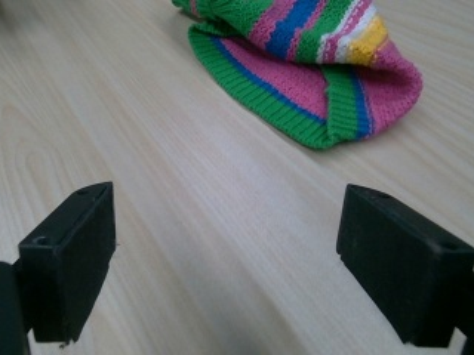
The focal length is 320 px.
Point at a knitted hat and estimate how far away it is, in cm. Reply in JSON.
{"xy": [301, 55], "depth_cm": 20.6}
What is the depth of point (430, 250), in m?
0.063
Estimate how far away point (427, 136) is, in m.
0.180
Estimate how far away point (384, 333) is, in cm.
12.8
